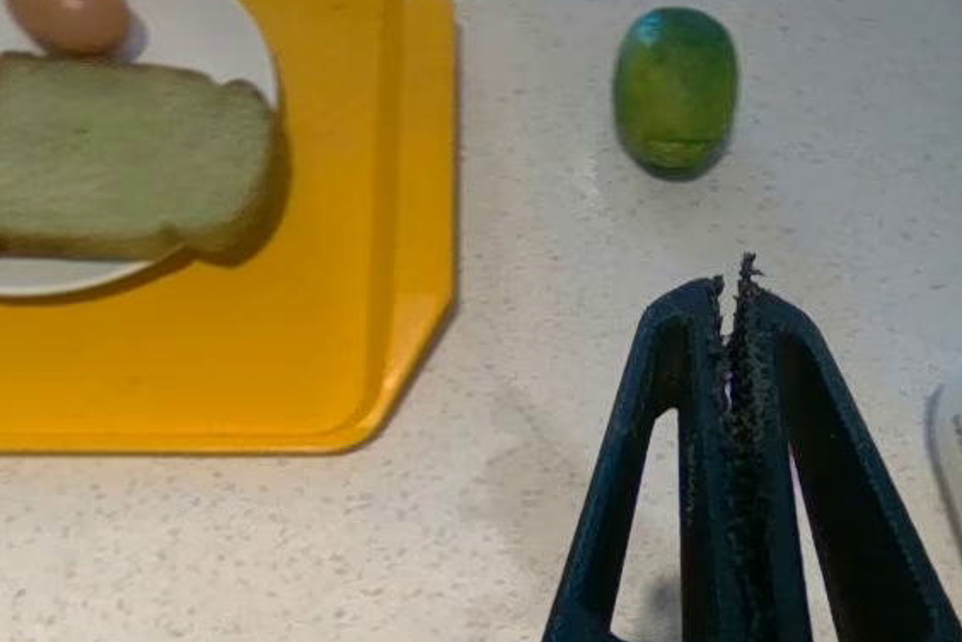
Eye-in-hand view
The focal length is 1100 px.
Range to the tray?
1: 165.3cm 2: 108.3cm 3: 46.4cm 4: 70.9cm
3
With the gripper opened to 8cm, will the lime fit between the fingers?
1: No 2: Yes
2
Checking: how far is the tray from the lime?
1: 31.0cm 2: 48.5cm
1
